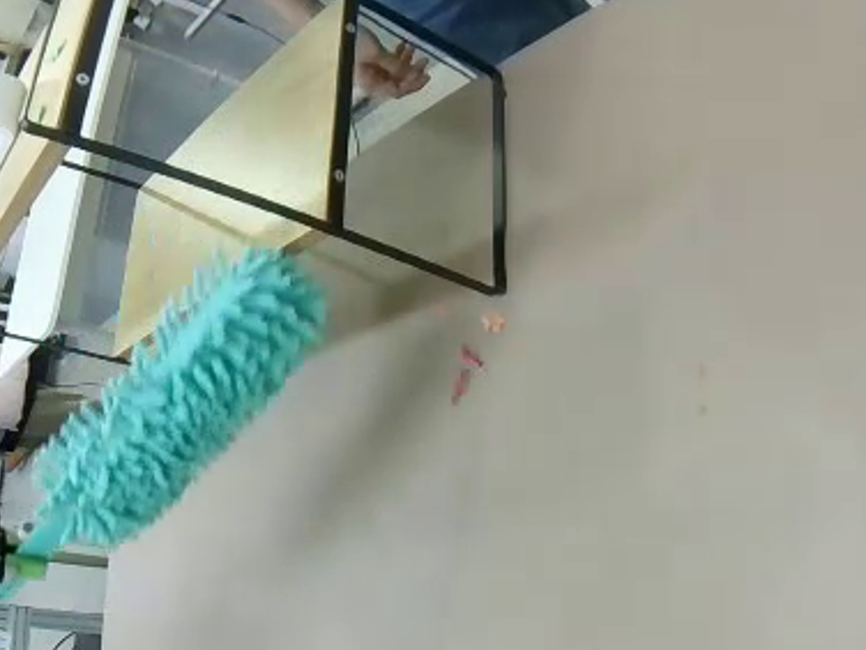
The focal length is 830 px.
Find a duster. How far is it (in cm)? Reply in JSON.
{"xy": [173, 406], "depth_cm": 58.4}
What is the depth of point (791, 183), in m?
0.41
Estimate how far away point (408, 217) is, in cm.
71.7
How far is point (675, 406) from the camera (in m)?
0.46
